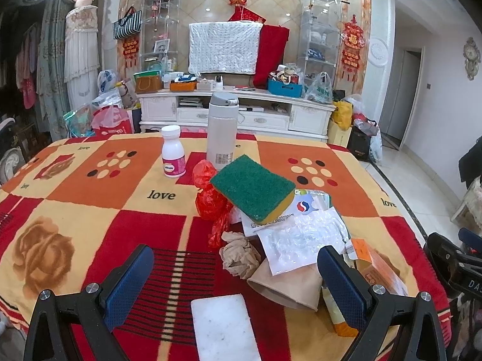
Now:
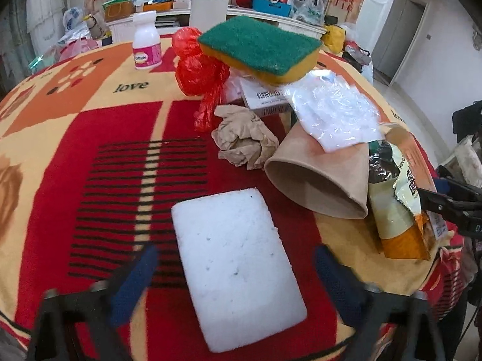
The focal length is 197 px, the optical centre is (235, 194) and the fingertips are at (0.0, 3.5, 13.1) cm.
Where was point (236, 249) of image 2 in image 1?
[224, 328]
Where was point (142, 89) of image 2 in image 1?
[170, 200]
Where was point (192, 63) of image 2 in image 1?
[206, 199]
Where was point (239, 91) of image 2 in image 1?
[239, 217]
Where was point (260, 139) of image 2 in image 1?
[246, 263]
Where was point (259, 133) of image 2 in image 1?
[246, 260]
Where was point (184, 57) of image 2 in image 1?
[201, 192]
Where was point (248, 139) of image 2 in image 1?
[239, 262]
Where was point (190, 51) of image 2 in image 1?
[205, 186]
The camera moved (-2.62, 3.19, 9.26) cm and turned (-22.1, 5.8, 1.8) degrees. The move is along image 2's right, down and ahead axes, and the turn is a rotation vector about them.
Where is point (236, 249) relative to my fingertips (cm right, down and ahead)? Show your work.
In image 1: (224, 328)
Lens distortion: noticeable, but triangulation still works here
Corrected for the turn = (224, 328) rotated by (22.1, -5.8, -1.8) degrees = (209, 237)
Parallax in x = 209 - 236 = -27 px
Pixels from centre = 209 - 235 = -26 px
Depth = (focal length * move right - pixels from centre * move ahead) / parallax = (197 * (-2.62) - (-26) * 9.26) / (-27) = (-516.14 - (-240.76)) / (-27) = -275.38 / (-27) = 10.2 cm
Right of the camera = (x - centre x) * depth / focal length = (236 - 235) * 10.2 / 197 = 0.1 cm
Down from the camera = (y - centre y) * depth / focal length = (249 - 194) * 10.2 / 197 = 2.8 cm
Offset = (right, down, depth) - fingertips = (0.1, 2.8, 10.2) - (0.0, 3.5, 13.1) = (0.1, -0.7, -2.9) cm
Would the fingertips close on that exact spot? maybe
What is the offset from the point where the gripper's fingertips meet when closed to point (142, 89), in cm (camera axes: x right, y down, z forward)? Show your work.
In image 1: (170, 200)
Lens distortion: too large to triangulate
Depth by eye ~ 22.3 cm
Right of the camera ~ -12.9 cm
Down from the camera ~ -14.6 cm
Offset = (right, down, depth) - fingertips = (-12.9, -14.6, 22.3) - (0.0, 3.5, 13.1) = (-12.9, -18.1, 9.2) cm
Would the fingertips close on that exact spot? no
